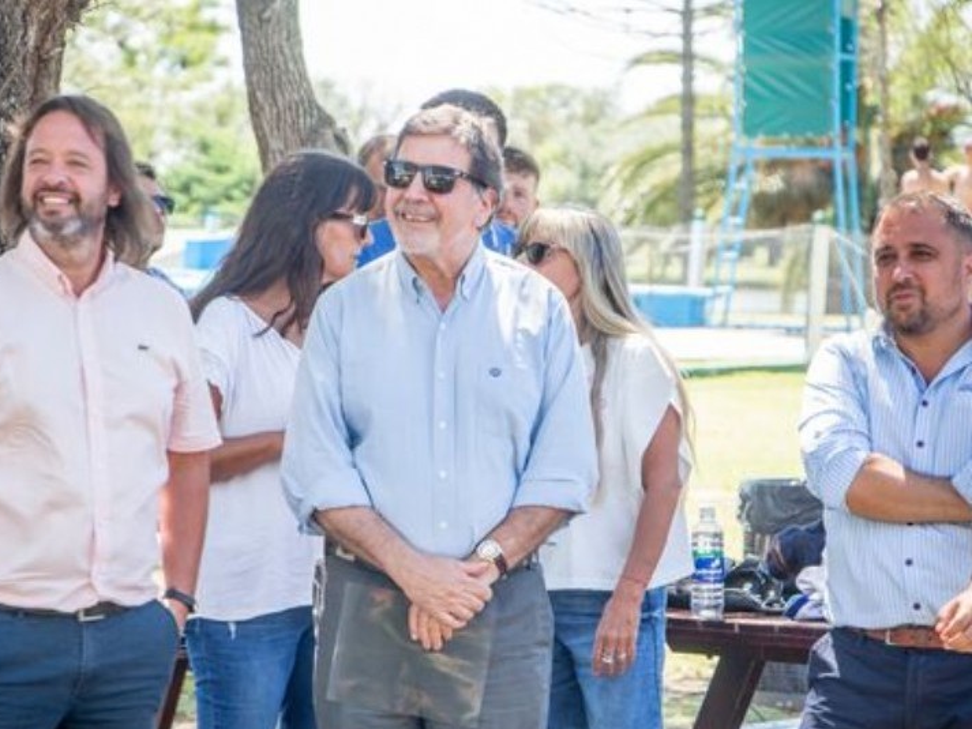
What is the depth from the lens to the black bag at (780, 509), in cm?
1193.0
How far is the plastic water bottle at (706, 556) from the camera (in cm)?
985.5
